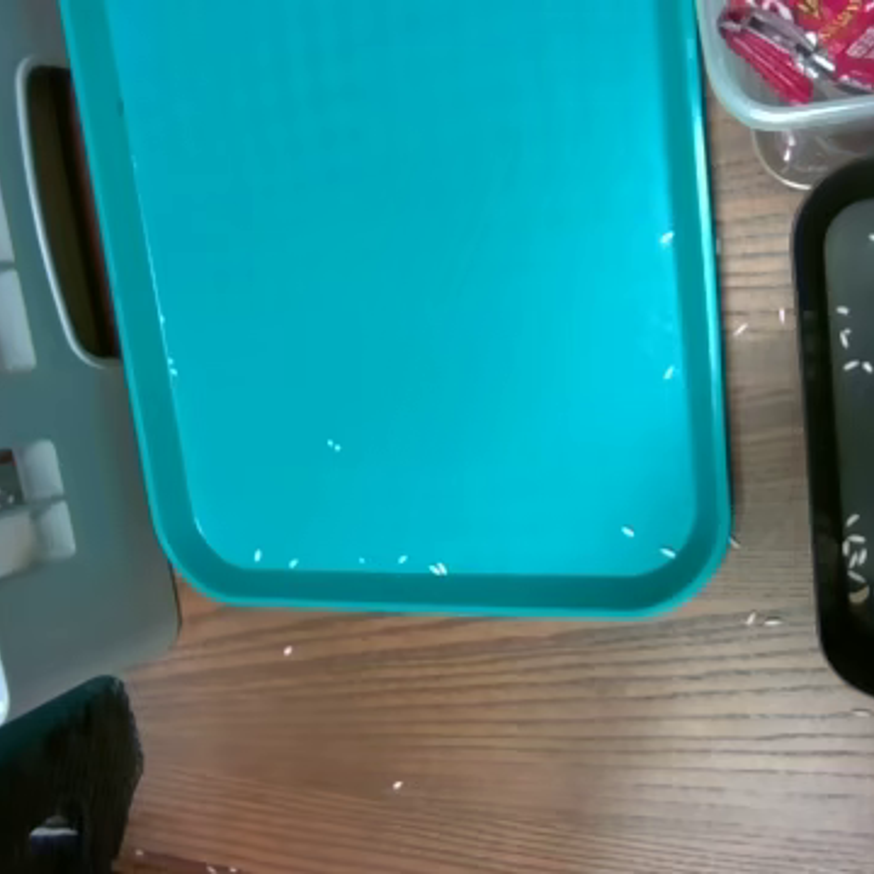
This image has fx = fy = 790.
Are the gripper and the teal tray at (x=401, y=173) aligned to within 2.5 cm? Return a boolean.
False
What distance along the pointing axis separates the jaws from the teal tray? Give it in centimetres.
That'd be 29.3 cm.
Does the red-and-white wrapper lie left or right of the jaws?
It's right for the red-and-white wrapper.
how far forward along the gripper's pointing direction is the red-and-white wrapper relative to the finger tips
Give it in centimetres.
14.2 cm in the pointing direction.
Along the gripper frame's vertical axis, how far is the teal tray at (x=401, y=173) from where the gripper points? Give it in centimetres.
Shift 3.1 cm up.
